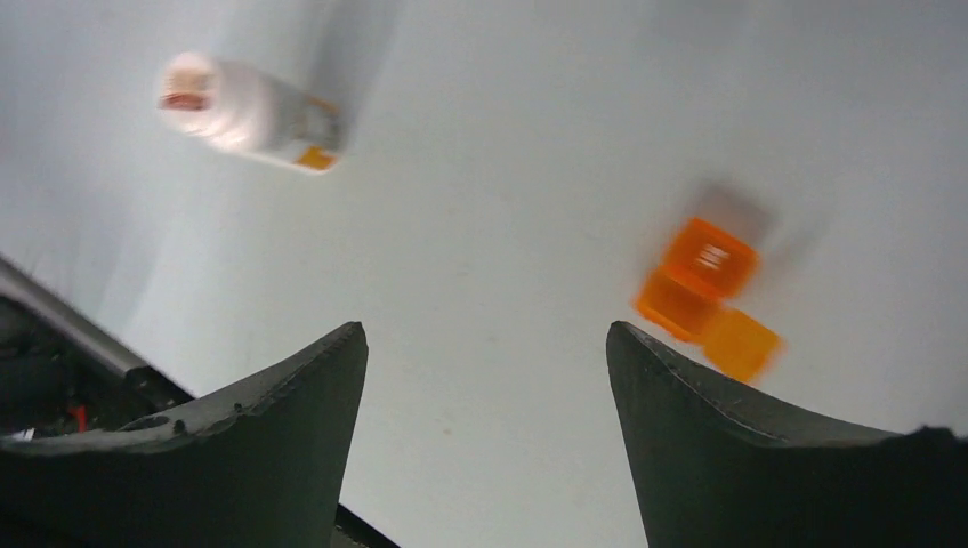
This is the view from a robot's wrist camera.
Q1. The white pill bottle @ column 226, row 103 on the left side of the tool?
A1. yes

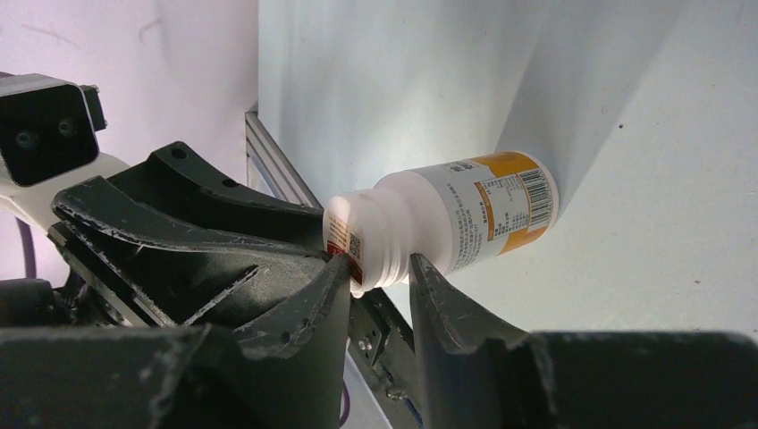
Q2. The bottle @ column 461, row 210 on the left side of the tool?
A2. no

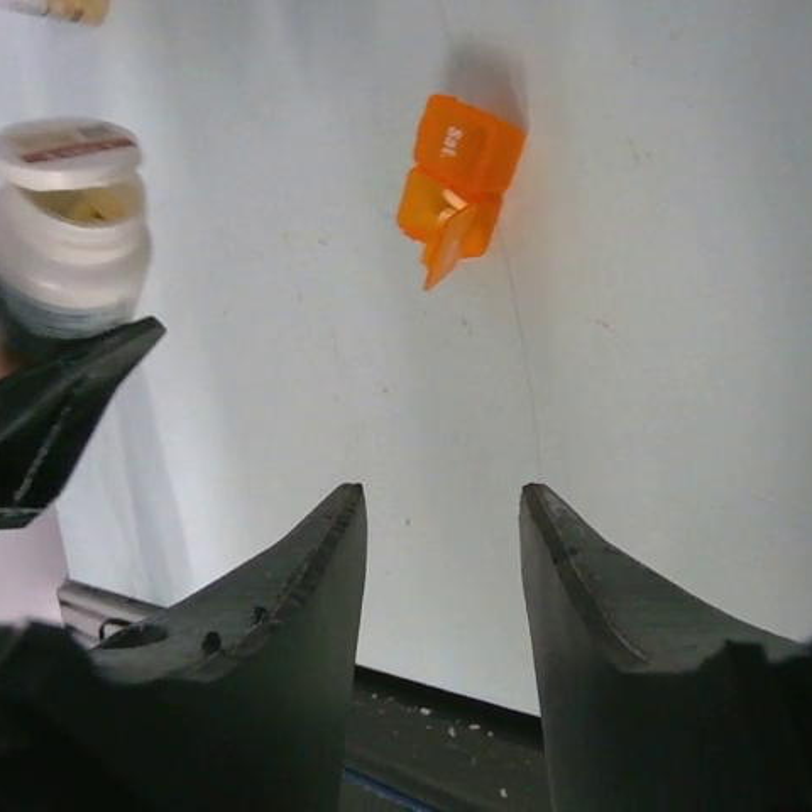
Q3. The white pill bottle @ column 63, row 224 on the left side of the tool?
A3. yes

